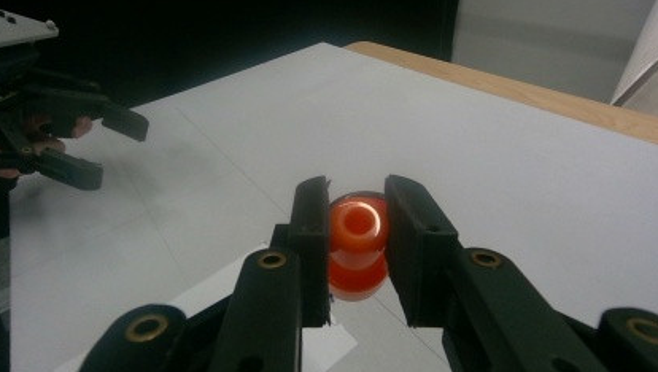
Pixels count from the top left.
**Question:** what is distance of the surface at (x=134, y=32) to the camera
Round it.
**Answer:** 54 cm.

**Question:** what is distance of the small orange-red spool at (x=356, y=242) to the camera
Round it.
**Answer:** 9 cm.

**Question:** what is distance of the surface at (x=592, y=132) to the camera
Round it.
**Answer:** 34 cm.

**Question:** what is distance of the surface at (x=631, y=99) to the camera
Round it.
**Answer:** 131 cm.

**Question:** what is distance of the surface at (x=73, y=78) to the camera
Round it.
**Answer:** 31 cm.

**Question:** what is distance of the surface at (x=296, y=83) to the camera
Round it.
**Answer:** 50 cm.

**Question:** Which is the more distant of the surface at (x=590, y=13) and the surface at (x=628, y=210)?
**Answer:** The surface at (x=590, y=13).

